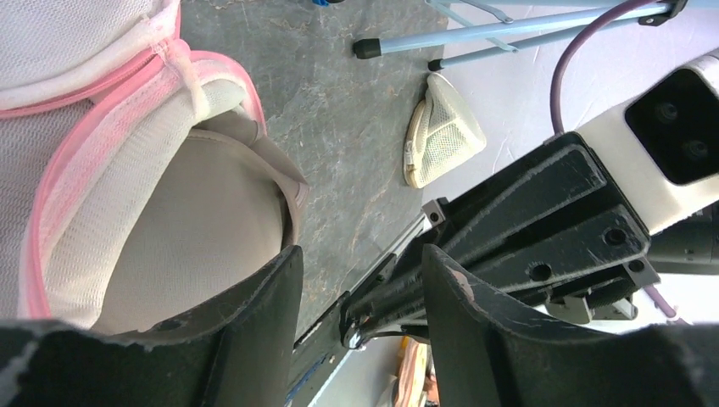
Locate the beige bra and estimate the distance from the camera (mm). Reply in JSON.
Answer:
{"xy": [198, 228], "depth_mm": 170}

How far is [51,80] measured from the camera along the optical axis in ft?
0.411

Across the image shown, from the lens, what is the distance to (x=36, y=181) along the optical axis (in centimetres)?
12.7

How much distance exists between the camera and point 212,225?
175 mm

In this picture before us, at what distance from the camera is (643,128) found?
16.3 cm

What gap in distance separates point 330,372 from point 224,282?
1.288ft

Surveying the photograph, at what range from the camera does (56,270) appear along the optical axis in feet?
0.409

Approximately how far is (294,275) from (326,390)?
466 millimetres

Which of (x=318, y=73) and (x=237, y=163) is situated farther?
(x=318, y=73)

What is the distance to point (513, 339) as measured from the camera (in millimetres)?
56

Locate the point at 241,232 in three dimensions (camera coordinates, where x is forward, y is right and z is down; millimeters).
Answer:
(187, -63, 14)

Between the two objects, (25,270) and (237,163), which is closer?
(25,270)

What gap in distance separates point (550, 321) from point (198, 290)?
155 millimetres

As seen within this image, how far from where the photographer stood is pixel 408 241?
773 millimetres

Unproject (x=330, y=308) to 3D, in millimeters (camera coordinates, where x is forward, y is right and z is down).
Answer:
(484, -46, 137)

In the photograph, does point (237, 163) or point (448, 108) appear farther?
point (448, 108)

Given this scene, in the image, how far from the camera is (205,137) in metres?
0.168

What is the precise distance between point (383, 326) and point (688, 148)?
146 millimetres
